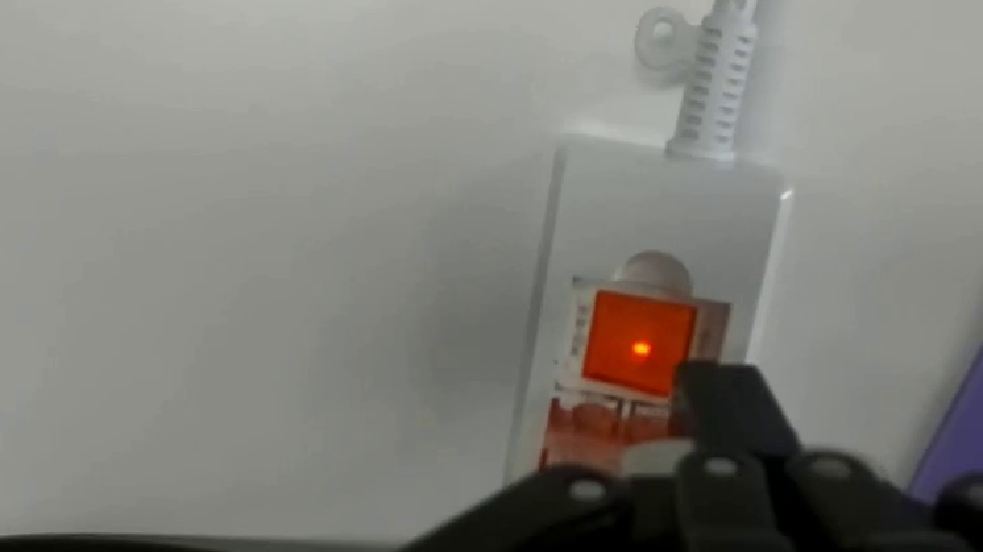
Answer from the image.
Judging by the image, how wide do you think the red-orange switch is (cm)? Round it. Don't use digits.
Two centimetres.
